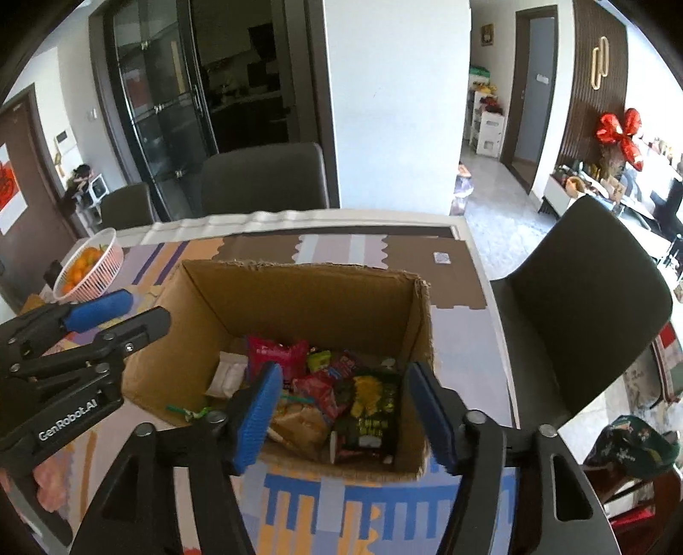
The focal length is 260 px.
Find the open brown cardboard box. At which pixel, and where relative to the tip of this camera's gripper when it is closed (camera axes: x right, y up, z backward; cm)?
(299, 307), offset (-4.5, 2.4, -11.9)

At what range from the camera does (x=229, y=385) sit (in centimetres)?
25.8

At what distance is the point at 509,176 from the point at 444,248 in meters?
2.765

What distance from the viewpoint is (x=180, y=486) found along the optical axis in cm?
20.5

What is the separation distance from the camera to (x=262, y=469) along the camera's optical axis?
231mm

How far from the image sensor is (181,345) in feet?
0.743

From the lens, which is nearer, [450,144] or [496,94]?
[450,144]

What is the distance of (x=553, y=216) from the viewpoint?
1790 mm

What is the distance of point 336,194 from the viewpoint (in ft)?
4.265

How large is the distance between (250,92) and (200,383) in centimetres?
371.0

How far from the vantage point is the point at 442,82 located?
0.781 metres

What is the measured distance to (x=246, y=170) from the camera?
600mm

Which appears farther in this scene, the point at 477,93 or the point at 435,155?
the point at 477,93

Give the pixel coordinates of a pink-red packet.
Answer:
(273, 354)

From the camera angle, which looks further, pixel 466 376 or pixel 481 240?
pixel 481 240

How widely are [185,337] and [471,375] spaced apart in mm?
330

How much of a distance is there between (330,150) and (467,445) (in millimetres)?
1279

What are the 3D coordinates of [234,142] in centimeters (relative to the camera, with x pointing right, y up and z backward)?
(-147.3, 202.6, -287.0)

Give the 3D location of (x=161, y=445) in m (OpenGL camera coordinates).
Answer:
(-0.059, -0.048, -0.058)
